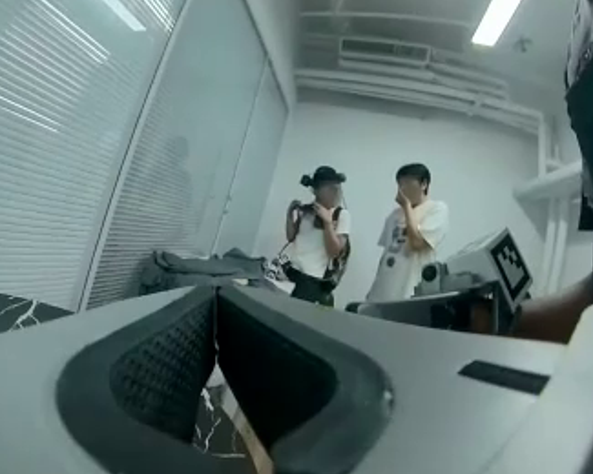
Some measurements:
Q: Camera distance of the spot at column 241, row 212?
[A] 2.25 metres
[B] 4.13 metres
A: A
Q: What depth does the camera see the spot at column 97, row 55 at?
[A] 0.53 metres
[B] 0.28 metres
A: A
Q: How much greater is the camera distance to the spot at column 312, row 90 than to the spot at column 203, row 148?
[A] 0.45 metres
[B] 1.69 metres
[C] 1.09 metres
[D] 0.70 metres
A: B
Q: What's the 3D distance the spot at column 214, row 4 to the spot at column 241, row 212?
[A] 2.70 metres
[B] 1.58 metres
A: B
